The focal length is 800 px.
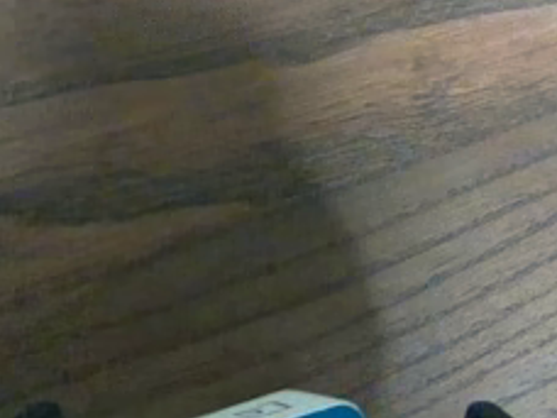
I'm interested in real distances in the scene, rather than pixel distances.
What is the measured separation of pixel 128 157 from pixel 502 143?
0.199 feet

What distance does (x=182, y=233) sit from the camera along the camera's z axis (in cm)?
11.8

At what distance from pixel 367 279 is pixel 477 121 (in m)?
0.03

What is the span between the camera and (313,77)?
12.7 centimetres

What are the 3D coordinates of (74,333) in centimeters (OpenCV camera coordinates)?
(-2.9, 1.7, 11.2)

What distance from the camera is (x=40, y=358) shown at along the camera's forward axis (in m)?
0.11

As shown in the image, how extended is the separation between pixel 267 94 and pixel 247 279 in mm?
29

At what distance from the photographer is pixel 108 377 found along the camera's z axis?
11.2 cm

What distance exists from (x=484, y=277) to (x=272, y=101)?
4.3 cm

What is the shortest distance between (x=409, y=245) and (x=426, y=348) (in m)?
0.02

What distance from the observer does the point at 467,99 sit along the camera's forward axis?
13.2cm

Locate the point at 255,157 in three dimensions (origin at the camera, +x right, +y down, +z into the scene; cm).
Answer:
(-0.4, -0.8, 12.2)

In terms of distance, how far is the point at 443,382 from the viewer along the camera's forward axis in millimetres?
121

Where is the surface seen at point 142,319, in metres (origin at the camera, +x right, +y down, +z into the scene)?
(-0.020, 0.016, 0.114)

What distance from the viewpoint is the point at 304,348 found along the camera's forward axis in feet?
0.39

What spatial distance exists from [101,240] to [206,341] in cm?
2.1

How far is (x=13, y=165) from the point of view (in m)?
0.11

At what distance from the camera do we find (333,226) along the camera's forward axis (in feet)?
0.40
